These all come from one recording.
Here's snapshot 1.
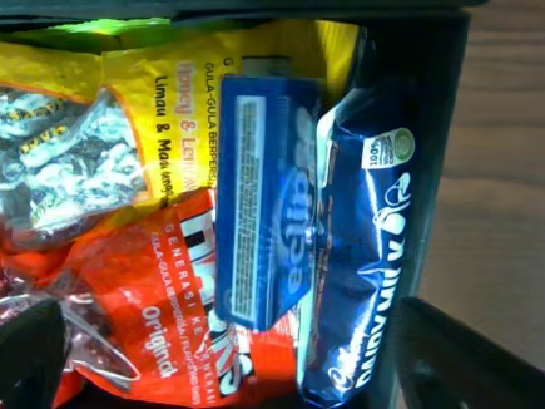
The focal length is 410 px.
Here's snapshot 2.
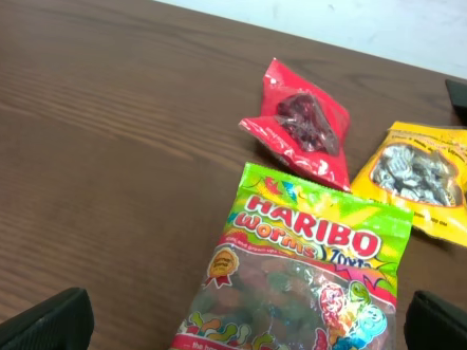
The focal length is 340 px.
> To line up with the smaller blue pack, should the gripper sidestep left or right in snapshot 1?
right
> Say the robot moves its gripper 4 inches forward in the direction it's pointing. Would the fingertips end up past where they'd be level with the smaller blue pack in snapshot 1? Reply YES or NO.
YES
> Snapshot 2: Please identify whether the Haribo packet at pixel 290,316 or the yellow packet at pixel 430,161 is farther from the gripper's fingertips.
yellow packet
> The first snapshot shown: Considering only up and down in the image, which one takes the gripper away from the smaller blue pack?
down
